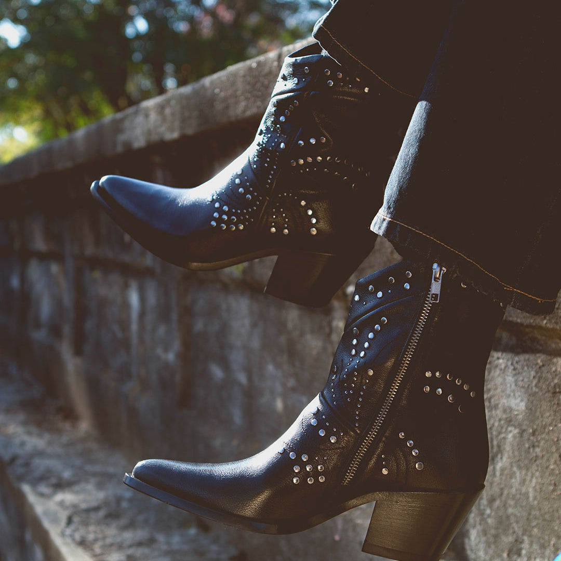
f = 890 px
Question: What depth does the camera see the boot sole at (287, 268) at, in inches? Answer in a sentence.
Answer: The z-distance from the camera to the boot sole at (287, 268) is 32.5 inches.

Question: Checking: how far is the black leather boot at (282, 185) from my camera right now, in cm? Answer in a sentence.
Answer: Measured from the camera, the black leather boot at (282, 185) is 78.4 centimetres away.

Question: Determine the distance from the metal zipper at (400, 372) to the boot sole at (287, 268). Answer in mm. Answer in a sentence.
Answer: The direct distance between the metal zipper at (400, 372) and the boot sole at (287, 268) works out to 172 millimetres.

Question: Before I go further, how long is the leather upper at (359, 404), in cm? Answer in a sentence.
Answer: In the real world, the longest dimension of the leather upper at (359, 404) is about 27.8 centimetres.

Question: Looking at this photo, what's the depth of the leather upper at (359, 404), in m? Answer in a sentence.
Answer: Measured from the camera, the leather upper at (359, 404) is 0.715 metres away.

